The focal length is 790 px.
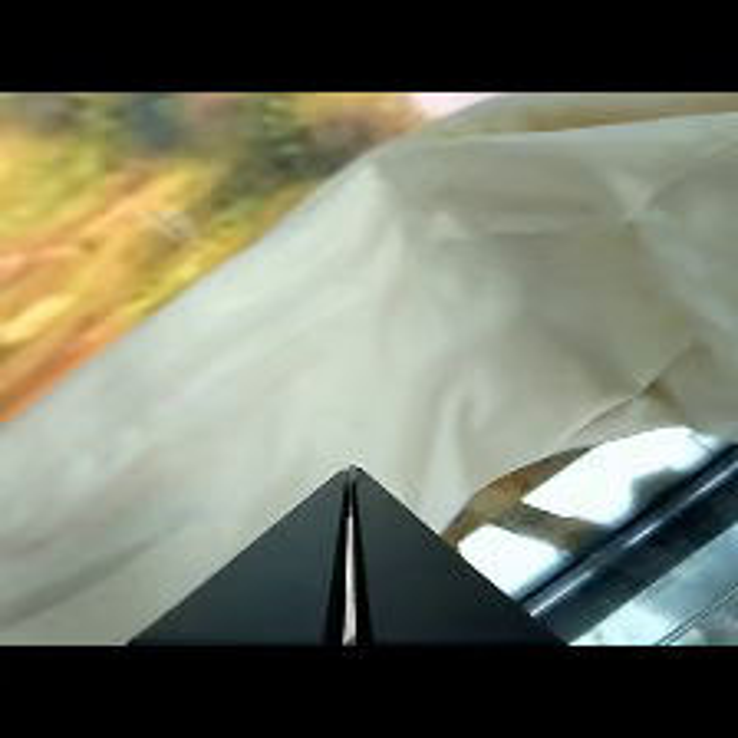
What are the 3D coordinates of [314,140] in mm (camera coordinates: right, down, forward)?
(-11, -88, 287)

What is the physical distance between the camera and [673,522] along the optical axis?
0.39 metres

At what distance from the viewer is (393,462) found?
1.117ft

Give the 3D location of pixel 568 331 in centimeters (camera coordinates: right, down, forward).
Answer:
(9.7, -2.2, 34.4)

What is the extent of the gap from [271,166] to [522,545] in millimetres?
212

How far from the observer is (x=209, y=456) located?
318 mm

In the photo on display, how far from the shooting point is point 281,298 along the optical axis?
304mm

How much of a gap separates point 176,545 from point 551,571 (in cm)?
18.3

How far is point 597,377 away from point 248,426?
0.16 m

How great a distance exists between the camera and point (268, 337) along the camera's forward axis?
30.8 centimetres

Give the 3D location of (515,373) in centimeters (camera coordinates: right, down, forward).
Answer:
(7.5, -0.3, 34.4)

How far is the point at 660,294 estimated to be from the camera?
0.35 metres

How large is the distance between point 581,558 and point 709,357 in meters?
0.11

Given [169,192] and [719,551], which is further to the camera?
[719,551]

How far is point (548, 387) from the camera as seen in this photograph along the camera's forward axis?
13.75 inches

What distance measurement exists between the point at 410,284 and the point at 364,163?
0.170 feet

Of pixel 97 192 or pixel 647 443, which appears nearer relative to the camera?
pixel 97 192

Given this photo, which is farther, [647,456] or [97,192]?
[647,456]

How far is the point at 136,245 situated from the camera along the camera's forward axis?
0.924 ft

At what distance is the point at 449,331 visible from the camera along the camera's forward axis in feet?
1.08

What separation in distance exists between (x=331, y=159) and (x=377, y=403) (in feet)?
0.33
